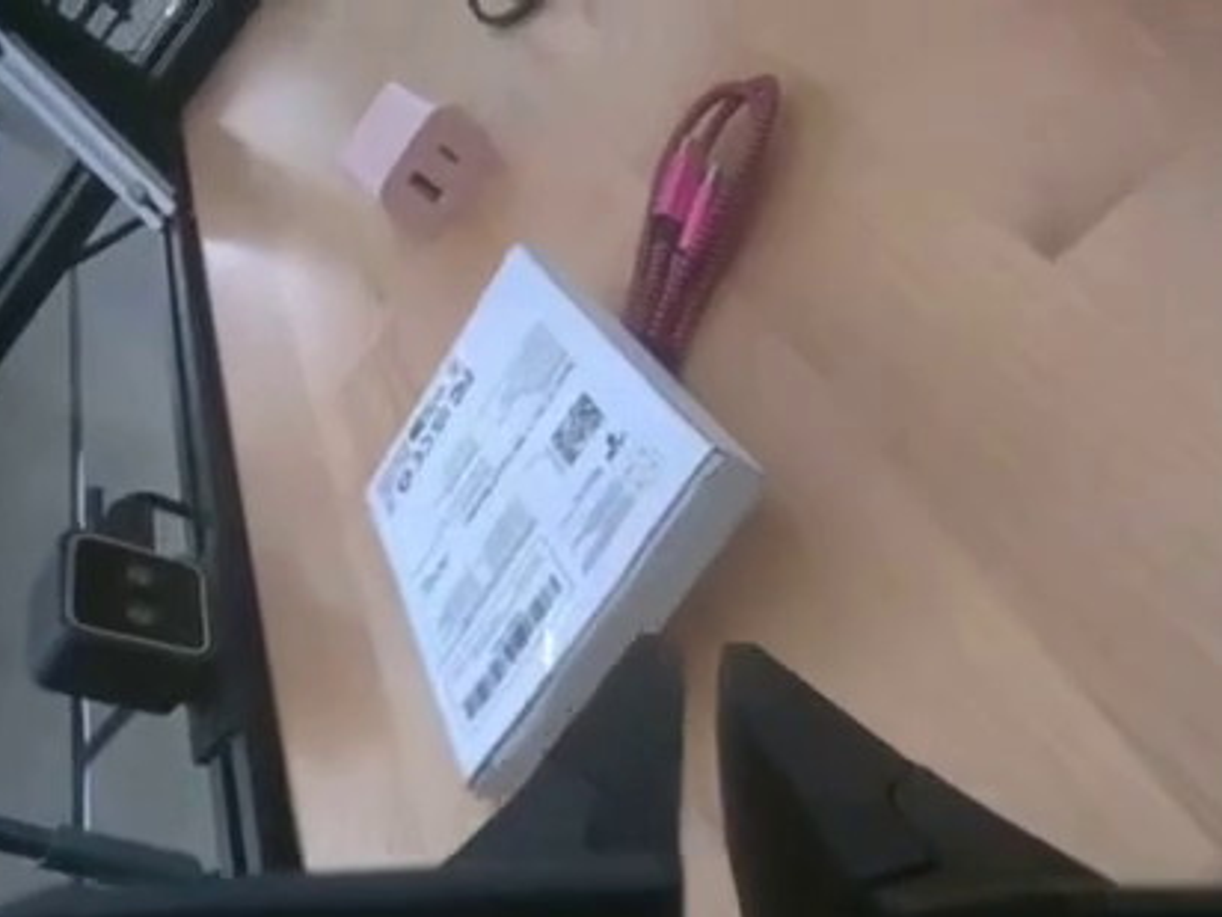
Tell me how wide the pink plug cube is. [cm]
Around 4.9 cm, I'd say.

